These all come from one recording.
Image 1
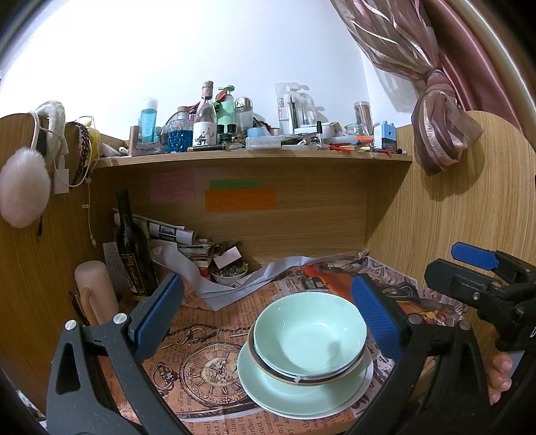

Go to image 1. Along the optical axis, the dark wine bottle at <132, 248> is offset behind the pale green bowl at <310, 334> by 8.5cm.
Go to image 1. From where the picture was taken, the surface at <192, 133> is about 38.6cm away.
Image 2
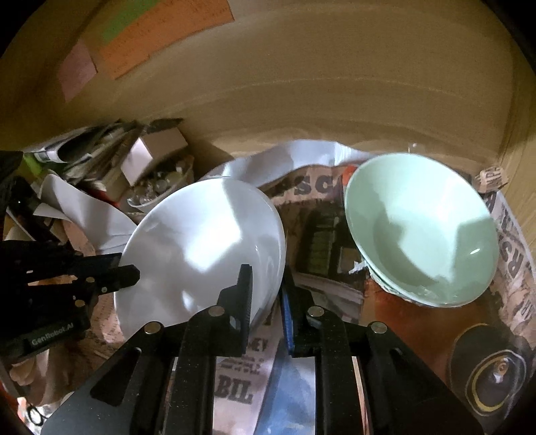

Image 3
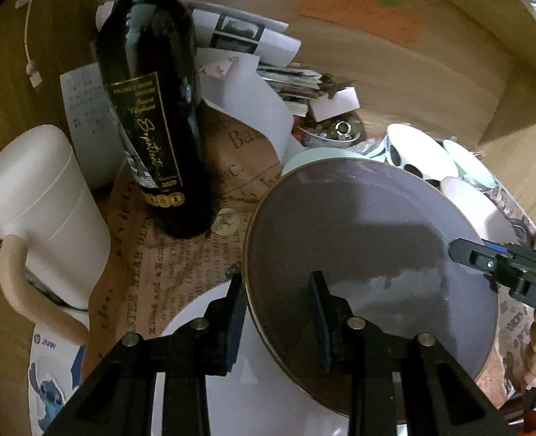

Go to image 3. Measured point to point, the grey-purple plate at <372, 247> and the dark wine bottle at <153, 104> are 17.4cm apart.
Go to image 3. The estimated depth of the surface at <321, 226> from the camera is 15.5cm.
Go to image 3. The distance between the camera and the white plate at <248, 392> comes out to 13.1cm.
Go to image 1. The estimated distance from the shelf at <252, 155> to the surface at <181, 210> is 32.4cm.
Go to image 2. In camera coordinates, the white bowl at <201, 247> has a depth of 18.6cm.
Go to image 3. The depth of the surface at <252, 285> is 11.3cm.
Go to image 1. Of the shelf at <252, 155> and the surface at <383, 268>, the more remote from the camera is the surface at <383, 268>.
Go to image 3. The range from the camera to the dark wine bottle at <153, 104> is 12.3cm.
